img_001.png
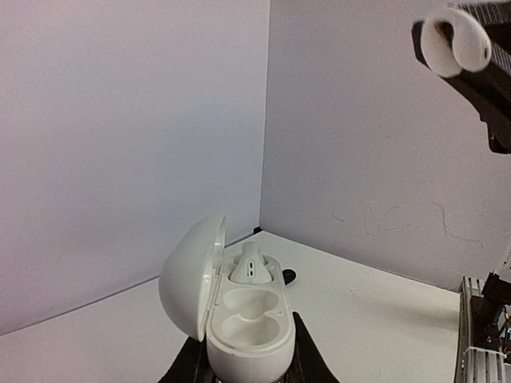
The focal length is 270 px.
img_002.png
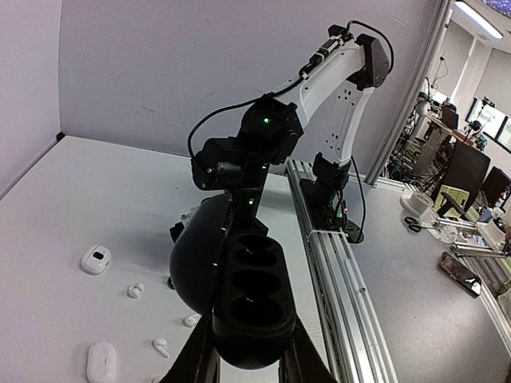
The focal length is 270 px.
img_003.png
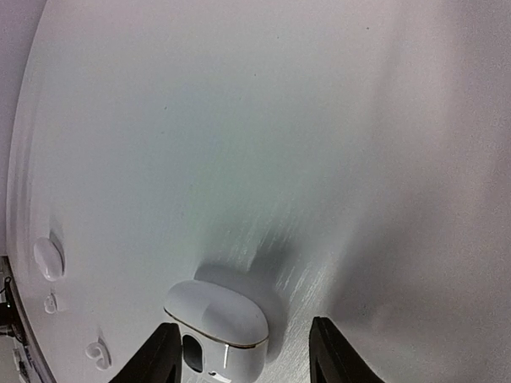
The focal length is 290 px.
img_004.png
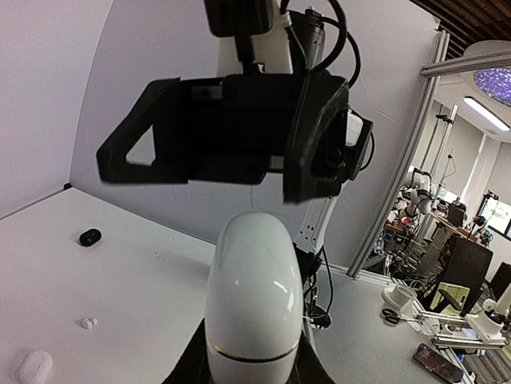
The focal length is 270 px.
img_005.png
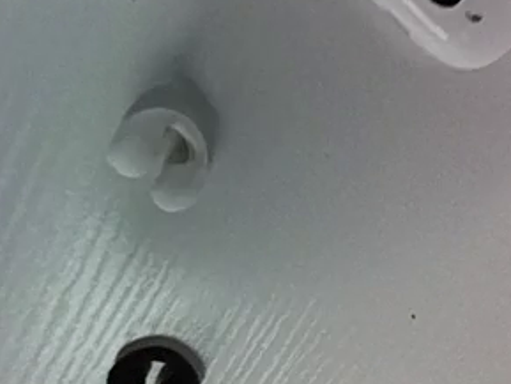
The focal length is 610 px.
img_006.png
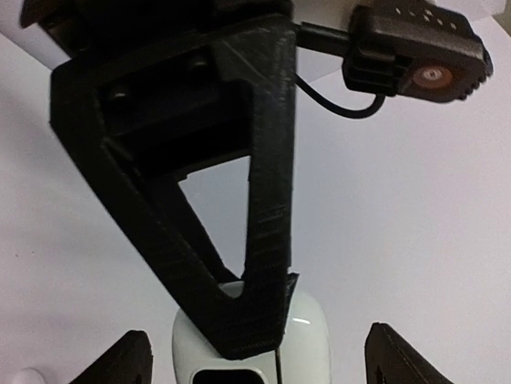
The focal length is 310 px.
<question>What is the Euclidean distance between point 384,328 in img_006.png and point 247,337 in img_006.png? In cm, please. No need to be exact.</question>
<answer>5</answer>
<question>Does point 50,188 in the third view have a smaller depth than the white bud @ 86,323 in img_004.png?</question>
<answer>yes</answer>
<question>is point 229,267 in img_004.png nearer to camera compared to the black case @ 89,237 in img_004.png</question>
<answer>yes</answer>
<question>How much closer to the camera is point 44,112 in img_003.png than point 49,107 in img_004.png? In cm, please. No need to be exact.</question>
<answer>28</answer>
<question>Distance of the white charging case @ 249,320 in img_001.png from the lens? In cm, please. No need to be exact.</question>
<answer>7</answer>
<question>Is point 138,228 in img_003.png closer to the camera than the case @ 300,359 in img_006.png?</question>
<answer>no</answer>
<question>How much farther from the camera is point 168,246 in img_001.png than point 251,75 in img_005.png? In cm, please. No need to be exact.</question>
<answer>55</answer>
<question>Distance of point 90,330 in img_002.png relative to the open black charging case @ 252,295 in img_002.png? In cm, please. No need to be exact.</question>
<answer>38</answer>
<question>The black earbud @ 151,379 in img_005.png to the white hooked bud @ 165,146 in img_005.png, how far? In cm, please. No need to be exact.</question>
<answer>7</answer>
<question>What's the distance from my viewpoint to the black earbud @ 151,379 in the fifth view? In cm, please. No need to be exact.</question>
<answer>18</answer>
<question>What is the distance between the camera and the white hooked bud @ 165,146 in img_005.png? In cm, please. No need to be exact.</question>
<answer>16</answer>
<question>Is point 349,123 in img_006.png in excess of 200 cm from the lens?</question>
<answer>no</answer>
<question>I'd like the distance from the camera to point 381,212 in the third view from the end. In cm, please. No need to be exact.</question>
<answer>80</answer>
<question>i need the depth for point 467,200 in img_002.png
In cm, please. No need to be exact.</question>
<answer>162</answer>
